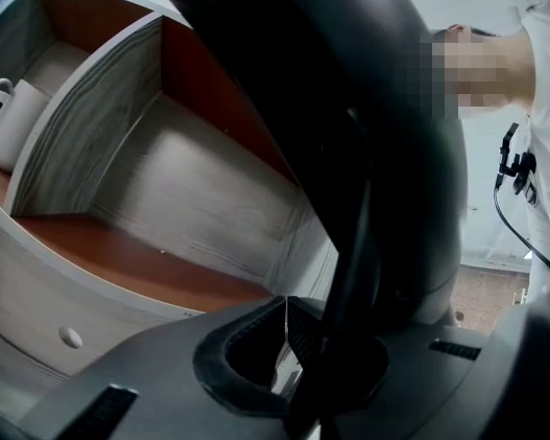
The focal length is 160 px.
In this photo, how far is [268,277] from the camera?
11.48 inches

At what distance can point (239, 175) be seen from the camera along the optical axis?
0.267 m

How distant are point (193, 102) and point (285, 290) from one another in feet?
1.023

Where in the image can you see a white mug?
(9, 116)

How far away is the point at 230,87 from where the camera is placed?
0.458ft

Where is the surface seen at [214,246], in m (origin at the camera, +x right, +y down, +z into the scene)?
(-0.100, 0.043, 0.252)

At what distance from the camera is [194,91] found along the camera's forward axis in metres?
0.157

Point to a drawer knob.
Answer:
(70, 338)

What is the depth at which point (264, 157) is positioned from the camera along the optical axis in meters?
0.258

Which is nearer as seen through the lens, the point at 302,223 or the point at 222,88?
the point at 222,88

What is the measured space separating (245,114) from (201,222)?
170 mm

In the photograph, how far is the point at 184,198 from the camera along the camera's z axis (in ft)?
0.750

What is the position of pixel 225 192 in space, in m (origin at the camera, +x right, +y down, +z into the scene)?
(-0.083, -0.045, 0.258)

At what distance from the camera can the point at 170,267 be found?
0.185 metres

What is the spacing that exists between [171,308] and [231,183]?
0.666ft

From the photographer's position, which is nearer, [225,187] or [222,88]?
[222,88]

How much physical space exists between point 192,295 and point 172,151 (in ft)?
0.693

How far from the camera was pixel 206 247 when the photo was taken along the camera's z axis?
0.246 meters

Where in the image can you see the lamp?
(354,264)
